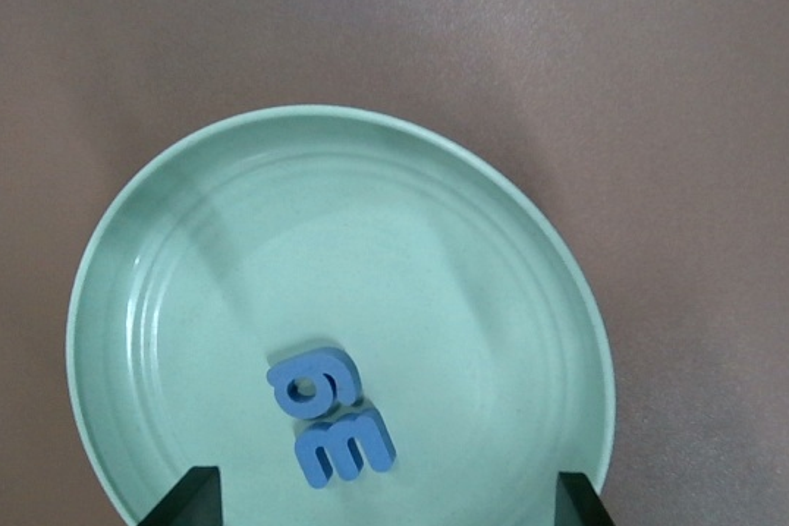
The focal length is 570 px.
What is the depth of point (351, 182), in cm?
20.1
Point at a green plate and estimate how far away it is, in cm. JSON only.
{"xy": [156, 220], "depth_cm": 20.8}
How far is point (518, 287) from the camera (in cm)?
19.8
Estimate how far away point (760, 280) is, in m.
0.191
